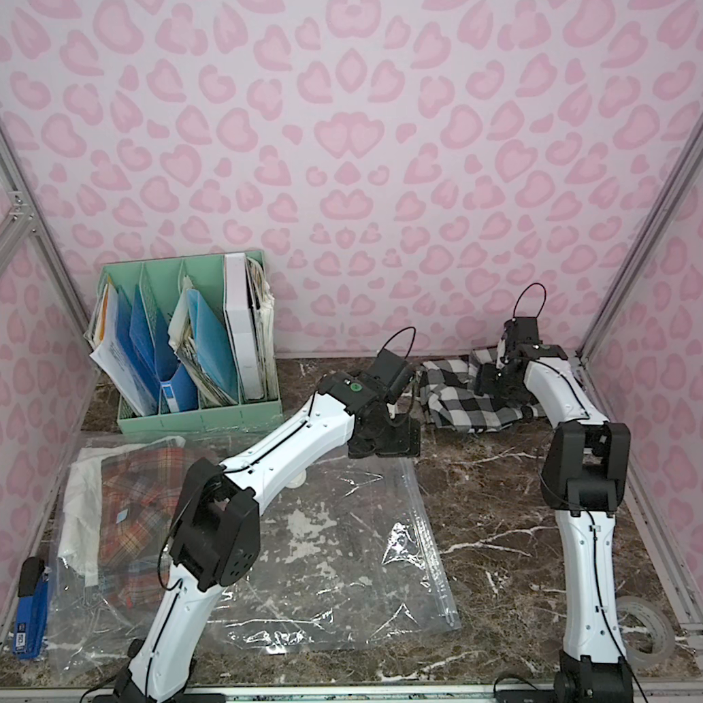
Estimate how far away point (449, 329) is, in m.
1.228
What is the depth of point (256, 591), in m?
0.878
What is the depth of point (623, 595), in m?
0.868
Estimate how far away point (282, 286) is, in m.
1.131
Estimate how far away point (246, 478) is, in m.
0.562
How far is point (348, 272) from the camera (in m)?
1.106
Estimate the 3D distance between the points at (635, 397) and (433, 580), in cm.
63.9
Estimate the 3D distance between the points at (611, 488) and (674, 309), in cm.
50.2
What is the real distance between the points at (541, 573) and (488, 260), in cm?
63.0
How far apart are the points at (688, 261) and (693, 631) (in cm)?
65.4
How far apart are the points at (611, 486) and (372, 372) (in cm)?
36.3
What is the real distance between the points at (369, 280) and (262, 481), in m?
0.687
